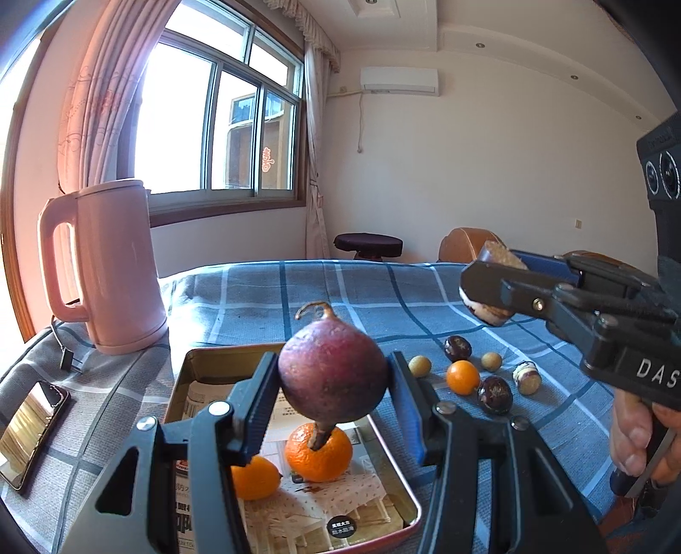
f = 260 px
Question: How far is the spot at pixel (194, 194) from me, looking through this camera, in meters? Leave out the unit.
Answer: 1.209

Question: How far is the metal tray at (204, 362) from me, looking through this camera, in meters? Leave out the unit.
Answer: 0.237

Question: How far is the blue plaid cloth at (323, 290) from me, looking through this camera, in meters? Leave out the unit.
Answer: 0.456

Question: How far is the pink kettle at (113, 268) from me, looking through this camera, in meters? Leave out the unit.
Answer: 0.246

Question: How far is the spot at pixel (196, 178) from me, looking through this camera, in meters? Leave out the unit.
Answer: 1.250

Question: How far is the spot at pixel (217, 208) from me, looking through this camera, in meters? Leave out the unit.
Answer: 1.348

